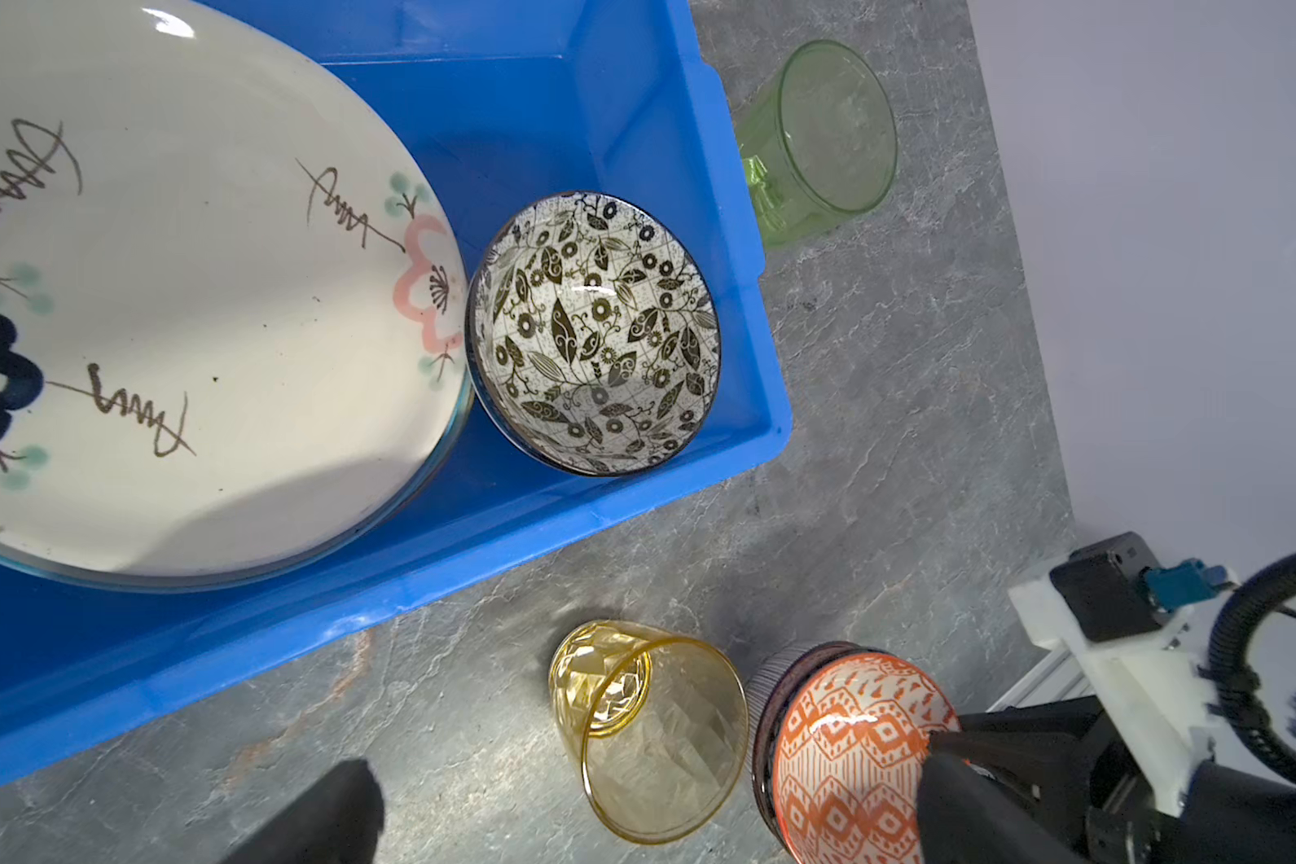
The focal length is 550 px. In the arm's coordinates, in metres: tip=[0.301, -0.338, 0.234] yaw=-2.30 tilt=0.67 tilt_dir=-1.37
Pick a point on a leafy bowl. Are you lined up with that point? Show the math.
Leafy bowl: pixel (598, 338)
Spot straight below the gripper: (452, 607)
Error right in the picture ~ 0.067 m
Error up in the picture ~ 0.132 m
Picture right, in the arm's axes = (cos(yaw), sin(yaw)) = (cos(-2.30), sin(-2.30)) = (-0.666, -0.746)
Picture up, in the arm's axes = (-sin(yaw), cos(yaw)) = (0.746, -0.666)
Move = error right * picture right + error up * picture up = 0.067 * (-0.666, -0.746) + 0.132 * (0.746, -0.666) = (0.054, -0.138) m
Goal = tip + move = (0.301, -0.338) + (0.054, -0.138) = (0.355, -0.476) m
Length of the move = sqrt(0.054**2 + (-0.138)**2) = 0.148 m
Lined up (within 0.02 m)? 0.148 >= 0.02, so no
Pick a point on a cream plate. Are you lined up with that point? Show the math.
Cream plate: pixel (182, 296)
Spot straight below the gripper: (452, 607)
Error right in the picture ~ -0.108 m
Error up in the picture ~ 0.126 m
Picture right, in the arm's axes = (cos(yaw), sin(yaw)) = (cos(-2.30), sin(-2.30)) = (-0.666, -0.746)
Picture up, in the arm's axes = (-sin(yaw), cos(yaw)) = (0.746, -0.666)
Move = error right * picture right + error up * picture up = -0.108 * (-0.666, -0.746) + 0.126 * (0.746, -0.666) = (0.166, -0.003) m
Goal = tip + move = (0.301, -0.338) + (0.166, -0.003) = (0.467, -0.341) m
Length of the move = sqrt(0.166**2 + (-0.003)**2) = 0.166 m
Lined up (within 0.02 m)? 0.166 >= 0.02, so no
